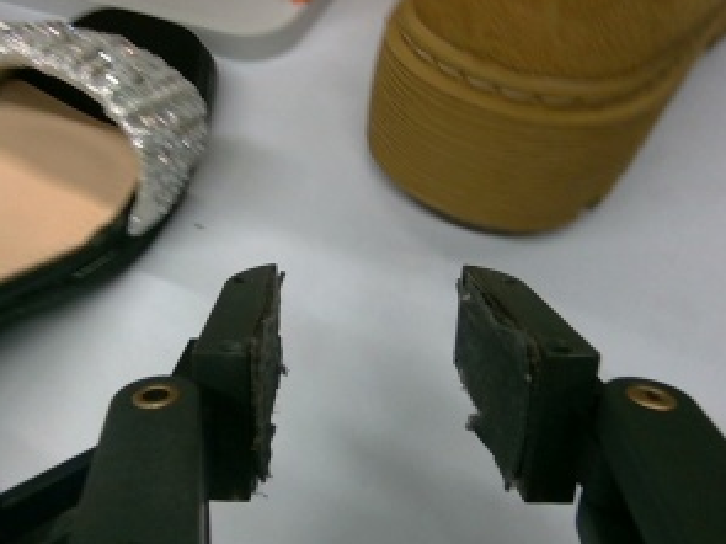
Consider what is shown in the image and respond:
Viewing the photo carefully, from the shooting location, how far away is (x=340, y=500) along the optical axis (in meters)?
0.127

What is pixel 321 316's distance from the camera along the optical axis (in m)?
0.154

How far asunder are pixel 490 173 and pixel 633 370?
66 millimetres

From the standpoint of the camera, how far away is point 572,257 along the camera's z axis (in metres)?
0.170

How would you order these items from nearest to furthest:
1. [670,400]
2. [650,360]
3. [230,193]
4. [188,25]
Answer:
[670,400] → [650,360] → [230,193] → [188,25]

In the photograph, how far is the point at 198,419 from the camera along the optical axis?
6.4 centimetres

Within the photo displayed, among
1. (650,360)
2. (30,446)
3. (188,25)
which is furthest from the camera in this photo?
(188,25)

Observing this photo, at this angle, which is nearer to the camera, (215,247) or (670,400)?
(670,400)

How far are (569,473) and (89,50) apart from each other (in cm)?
15.4

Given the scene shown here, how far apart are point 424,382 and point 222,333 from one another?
8.1 centimetres

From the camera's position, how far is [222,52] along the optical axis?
21.8 cm

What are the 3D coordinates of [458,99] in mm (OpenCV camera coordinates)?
(25, -45, 143)

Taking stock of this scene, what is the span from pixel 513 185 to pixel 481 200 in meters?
0.010

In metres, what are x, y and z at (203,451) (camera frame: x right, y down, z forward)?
(-0.019, 0.021, 0.061)

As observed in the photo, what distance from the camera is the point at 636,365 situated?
0.150 metres

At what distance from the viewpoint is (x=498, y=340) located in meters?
0.082

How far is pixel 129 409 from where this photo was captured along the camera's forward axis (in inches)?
2.56

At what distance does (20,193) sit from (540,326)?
14.6cm

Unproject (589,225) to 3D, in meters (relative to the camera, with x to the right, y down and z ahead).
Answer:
(0.072, -0.015, 0.177)

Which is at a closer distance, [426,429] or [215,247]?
[426,429]

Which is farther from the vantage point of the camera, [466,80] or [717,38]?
[717,38]

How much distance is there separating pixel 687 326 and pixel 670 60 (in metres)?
0.072

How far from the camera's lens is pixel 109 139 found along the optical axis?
16.5cm
